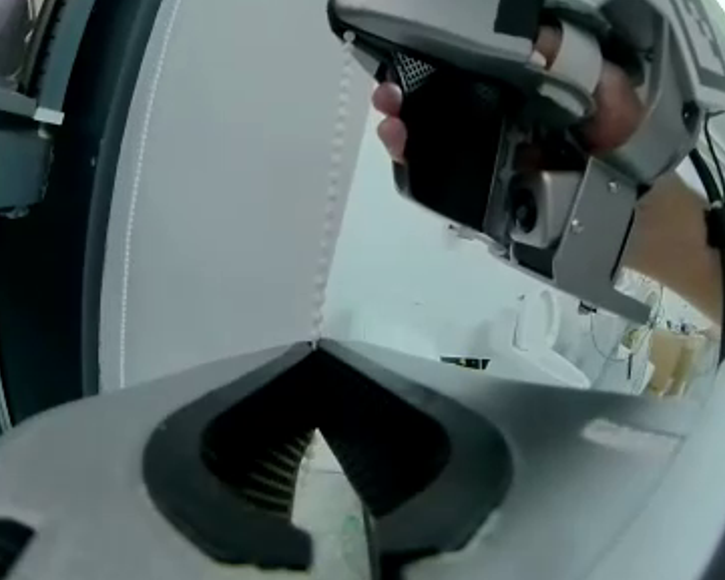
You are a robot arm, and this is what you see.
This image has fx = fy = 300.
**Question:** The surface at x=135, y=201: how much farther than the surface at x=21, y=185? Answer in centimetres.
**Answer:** 8.1 cm

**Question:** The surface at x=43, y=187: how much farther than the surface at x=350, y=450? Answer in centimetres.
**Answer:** 6.1 cm

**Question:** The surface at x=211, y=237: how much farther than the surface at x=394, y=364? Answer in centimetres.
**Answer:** 13.5 cm

